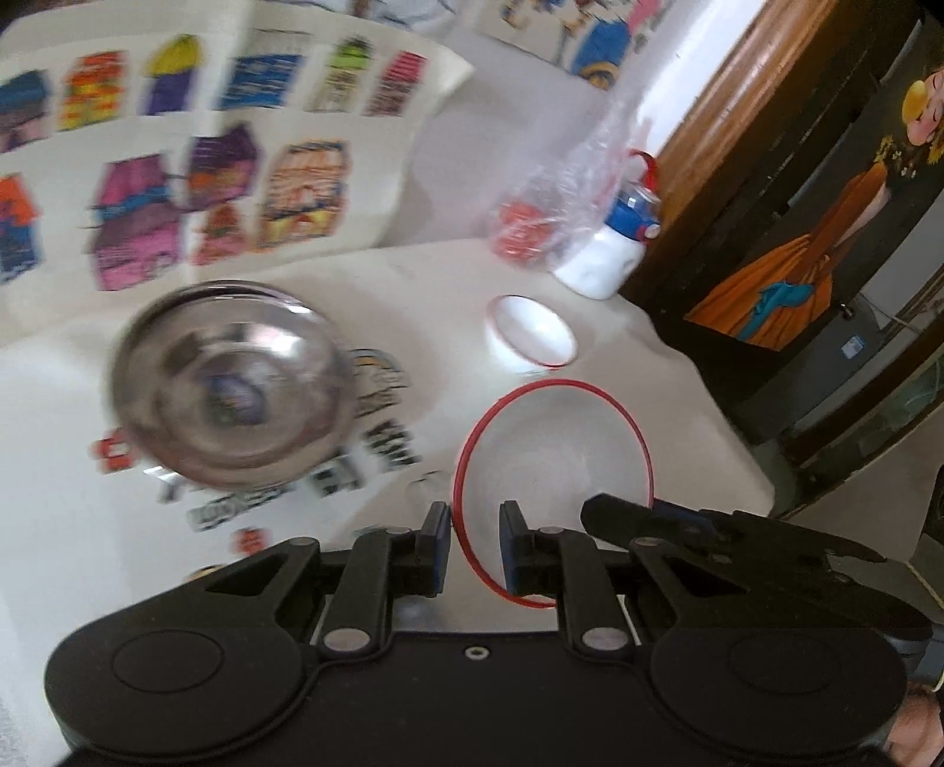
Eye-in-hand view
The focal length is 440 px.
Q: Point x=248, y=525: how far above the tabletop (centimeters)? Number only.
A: 0.0
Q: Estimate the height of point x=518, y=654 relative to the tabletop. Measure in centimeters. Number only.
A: 19.5
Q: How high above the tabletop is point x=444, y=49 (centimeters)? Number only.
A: 21.3
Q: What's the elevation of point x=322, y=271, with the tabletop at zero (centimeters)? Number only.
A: 0.0
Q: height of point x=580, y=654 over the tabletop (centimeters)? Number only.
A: 19.9
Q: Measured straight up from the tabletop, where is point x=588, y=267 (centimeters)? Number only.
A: 4.2
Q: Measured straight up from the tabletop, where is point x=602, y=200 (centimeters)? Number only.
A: 12.7
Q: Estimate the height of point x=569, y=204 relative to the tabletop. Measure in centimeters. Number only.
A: 10.3
